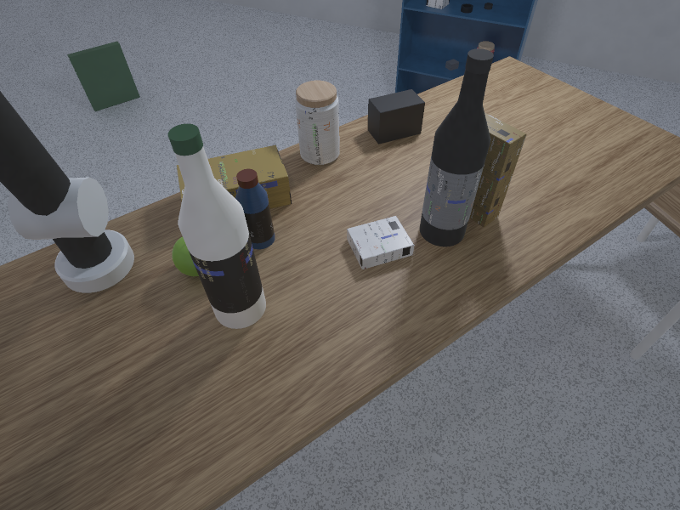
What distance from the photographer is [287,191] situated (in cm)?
78.7

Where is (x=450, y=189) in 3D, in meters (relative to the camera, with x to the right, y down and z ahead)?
(0.159, -0.095, 0.646)

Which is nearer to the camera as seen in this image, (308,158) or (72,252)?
(72,252)

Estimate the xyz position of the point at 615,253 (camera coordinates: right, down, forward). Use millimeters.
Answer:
(1021, -5, 1659)

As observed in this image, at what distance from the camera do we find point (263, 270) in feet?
2.332

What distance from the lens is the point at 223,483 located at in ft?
1.667

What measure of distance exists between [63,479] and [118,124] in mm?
2157

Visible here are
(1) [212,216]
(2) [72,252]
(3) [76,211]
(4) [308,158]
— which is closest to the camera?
(1) [212,216]

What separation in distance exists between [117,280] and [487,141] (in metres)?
0.583

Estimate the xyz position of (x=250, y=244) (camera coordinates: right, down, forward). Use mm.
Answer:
(-112, -13, 561)

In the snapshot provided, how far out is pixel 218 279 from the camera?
55.4 cm

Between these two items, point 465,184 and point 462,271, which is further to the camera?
point 462,271

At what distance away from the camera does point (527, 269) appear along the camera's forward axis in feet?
2.304

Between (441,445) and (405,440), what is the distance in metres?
0.097

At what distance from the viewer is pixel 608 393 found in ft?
4.292

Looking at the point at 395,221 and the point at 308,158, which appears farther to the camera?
the point at 308,158

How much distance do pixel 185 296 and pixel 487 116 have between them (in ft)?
1.757

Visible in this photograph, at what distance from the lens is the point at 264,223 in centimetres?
70.5

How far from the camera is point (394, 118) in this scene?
893 mm

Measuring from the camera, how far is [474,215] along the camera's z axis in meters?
0.766

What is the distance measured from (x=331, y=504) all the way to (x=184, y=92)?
2.209 metres

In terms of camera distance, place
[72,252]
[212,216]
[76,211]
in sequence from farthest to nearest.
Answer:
1. [72,252]
2. [76,211]
3. [212,216]

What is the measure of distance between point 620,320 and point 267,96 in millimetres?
1957
